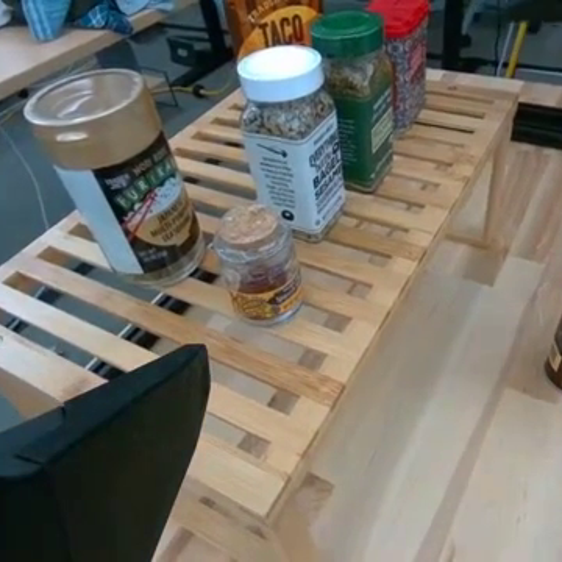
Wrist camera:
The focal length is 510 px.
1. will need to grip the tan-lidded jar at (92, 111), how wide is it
5.4 cm
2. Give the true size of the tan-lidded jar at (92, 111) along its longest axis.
12.2 cm
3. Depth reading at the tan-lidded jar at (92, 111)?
23.6 cm
